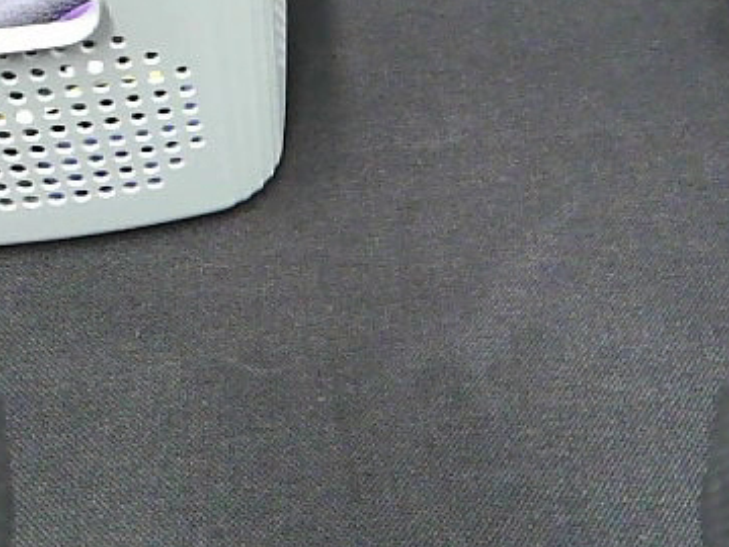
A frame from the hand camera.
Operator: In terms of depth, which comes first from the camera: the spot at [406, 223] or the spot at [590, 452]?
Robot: spot at [590, 452]
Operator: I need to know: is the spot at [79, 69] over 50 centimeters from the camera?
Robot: No.
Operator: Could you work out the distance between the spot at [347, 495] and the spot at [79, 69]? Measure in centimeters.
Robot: 17.8
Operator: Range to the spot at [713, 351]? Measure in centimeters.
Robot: 39.7
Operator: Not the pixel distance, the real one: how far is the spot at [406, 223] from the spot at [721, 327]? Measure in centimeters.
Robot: 13.4
